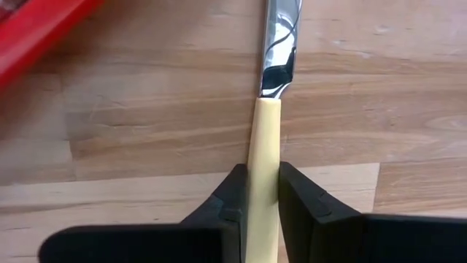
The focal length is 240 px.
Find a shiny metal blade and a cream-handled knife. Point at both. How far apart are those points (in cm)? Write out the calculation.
Shiny metal blade: pixel (284, 50), depth ≈ 9.3 cm
Cream-handled knife: pixel (266, 211), depth ≈ 10.0 cm
Difference across the image ≈ 6.6 cm
Depth difference = 10.0 - 9.3 = 0.7 cm
Distance = sqrt(difference across the image^2 + depth difference^2) = sqrt(6.6^2 + 0.7^2) = 6.6 cm
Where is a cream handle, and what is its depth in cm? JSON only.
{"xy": [265, 143], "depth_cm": 9.6}
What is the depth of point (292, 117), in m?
0.103
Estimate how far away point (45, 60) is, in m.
0.079
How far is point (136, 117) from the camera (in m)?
0.090
